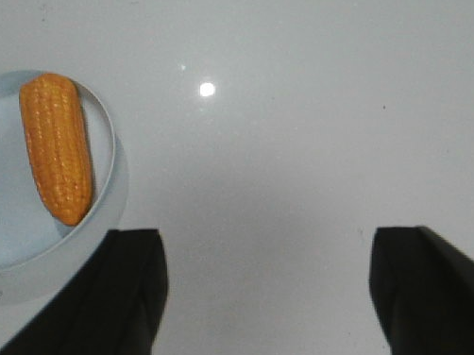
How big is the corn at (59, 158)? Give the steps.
Physical size ≈ 12.9 cm
Endpoints: (44, 74), (71, 224)
Size in pixels = √((71 - 44)² + (224 - 74)²) = 152 px
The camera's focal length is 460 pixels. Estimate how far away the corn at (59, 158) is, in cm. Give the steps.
Distance from the camera = focal length · physical size / size in pixels = 460 · 12.9 / 152 = 39.0 cm
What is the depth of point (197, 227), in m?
0.379
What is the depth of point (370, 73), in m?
0.431
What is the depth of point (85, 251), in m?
0.375
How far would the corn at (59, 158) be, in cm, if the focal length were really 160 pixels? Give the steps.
Distance from the camera = focal length · physical size / size in pixels = 160 · 12.9 / 152 = 13.6 cm
